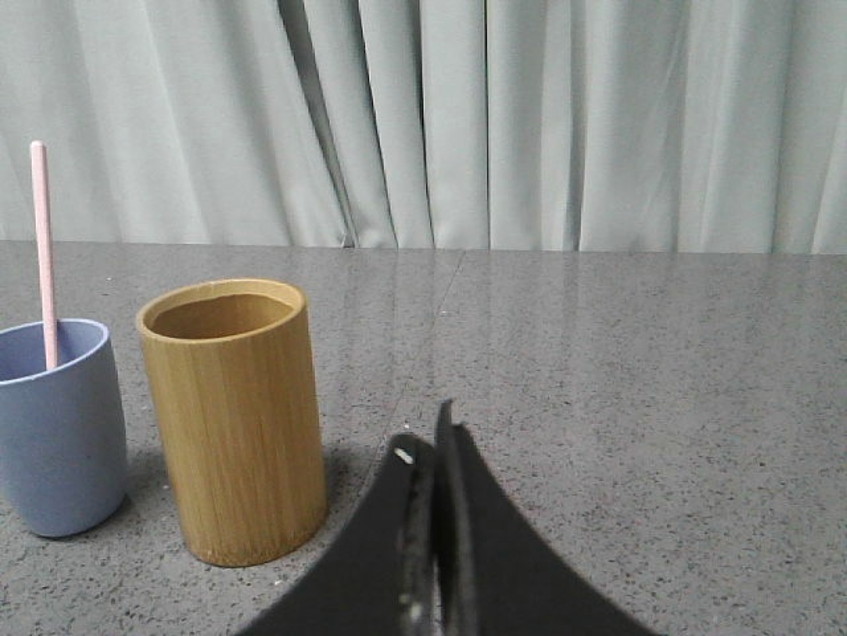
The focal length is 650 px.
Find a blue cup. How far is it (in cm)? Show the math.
Pixel: (62, 433)
Opposite edges: (63, 319), (63, 535)
Size in pixels = 535 − 319 = 216 px
Physical size ≈ 12.1 cm
Distance from the camera = focal length × physical size / size in pixels = 650 × 12.1 / 216 = 36.4 cm
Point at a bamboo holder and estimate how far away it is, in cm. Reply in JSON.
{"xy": [228, 347], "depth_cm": 29.5}
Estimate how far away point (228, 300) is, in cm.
36.4
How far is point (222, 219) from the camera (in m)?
0.875
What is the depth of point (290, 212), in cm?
86.4
